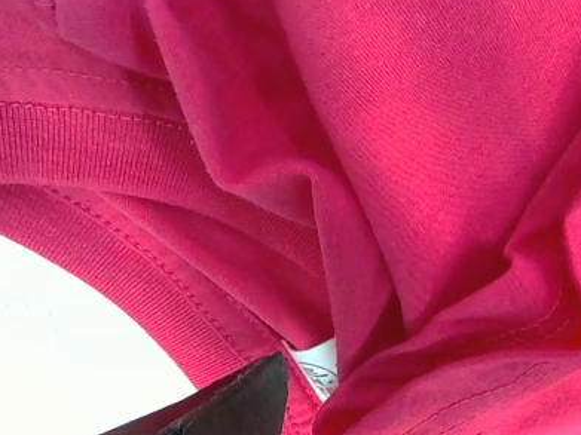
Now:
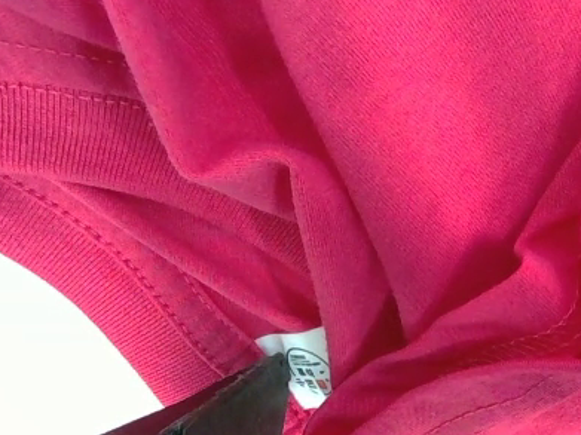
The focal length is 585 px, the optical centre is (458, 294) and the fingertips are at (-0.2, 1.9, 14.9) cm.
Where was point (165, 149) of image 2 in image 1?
[202, 163]
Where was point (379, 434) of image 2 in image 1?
[384, 421]
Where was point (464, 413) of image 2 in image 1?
[460, 400]
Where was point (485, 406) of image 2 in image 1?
[478, 393]
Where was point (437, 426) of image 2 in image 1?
[436, 413]
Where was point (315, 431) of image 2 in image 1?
[324, 421]
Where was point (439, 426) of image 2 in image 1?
[437, 413]
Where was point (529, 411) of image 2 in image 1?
[517, 398]
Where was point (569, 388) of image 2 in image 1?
[553, 376]
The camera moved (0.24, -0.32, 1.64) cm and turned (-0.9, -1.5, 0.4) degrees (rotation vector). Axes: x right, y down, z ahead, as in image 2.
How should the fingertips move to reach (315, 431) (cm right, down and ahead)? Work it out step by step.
Match in image 1: (324, 421)
Lens distortion: small
With the camera's turn undone = (324, 421) rotated by (0.9, 1.5, -0.4) degrees = (341, 412)
Disparity in x = 341 - 315 = 26 px
Pixels from centre = 341 - 458 = -117 px
Depth = (focal length × move right - pixels from centre × move ahead) / disparity = (585 × 0.24 - (-117) × 1.64) / 26 = (140.4 - (-191.88)) / 26 = 332.28 / 26 = 12.8 cm
Right of the camera = (x - centre x) × depth / focal length = (315 - 458) × 12.8 / 585 = -3.1 cm
Down from the camera = (y - centre y) × depth / focal length = (431 - 294) × 12.8 / 585 = 3.0 cm
From the fingertips = (right, down, depth) - fingertips = (-3.1, 3.0, 12.8) - (-0.2, 1.9, 14.9) = (-2.9, 1.1, -2.1) cm
Between the fingers? maybe
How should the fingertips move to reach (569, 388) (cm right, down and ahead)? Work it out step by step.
Match in image 1: (553, 376)
Lens distortion: small
With the camera's turn undone = (553, 376) rotated by (0.9, 1.5, -0.4) degrees = (569, 366)
Disparity in y = 366 - 388 = -22 px
Pixels from centre = 366 - 294 = 72 px
Depth = (focal length × move down - pixels from centre × move ahead) / disparity = (585 × (-0.32) - 72 × 1.64) / (-22) = (-187.2 - 118.08) / (-22) = -305.28 / (-22) = 13.9 cm
Right of the camera = (x - centre x) × depth / focal length = (569 - 458) × 13.9 / 585 = 2.6 cm
Down from the camera = (y - centre y) × depth / focal length = (388 - 294) × 13.9 / 585 = 2.2 cm
From the fingertips = (right, down, depth) - fingertips = (2.6, 2.2, 13.9) - (-0.2, 1.9, 14.9) = (2.8, 0.3, -1.0) cm
Between the fingers? maybe
